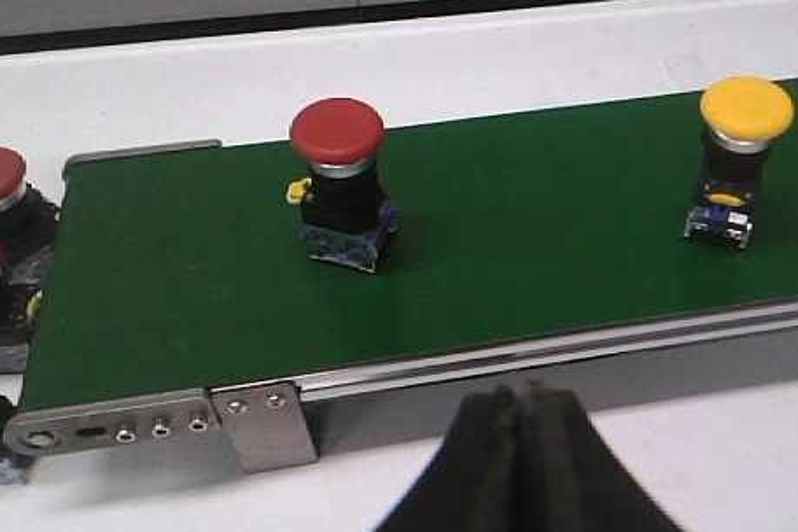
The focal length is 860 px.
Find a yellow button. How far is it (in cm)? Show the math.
Position in the image: (744, 107)
Endpoints: (700, 109), (793, 109)
Apparent size = 793 − 700 = 93 px
True size ≈ 3.8 cm
Distance from the camera = focal length × true size ÷ apparent size = 860 × 3.8 ÷ 93 = 35.1 cm
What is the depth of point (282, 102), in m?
0.578
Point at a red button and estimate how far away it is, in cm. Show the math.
Position in the image: (338, 132)
Endpoints: (291, 132), (382, 132)
Apparent size = 382 − 291 = 91 px
True size ≈ 3.7 cm
Distance from the camera = focal length × true size ÷ apparent size = 860 × 3.7 ÷ 91 = 35.0 cm
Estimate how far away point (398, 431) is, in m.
0.419
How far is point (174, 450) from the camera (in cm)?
41.1
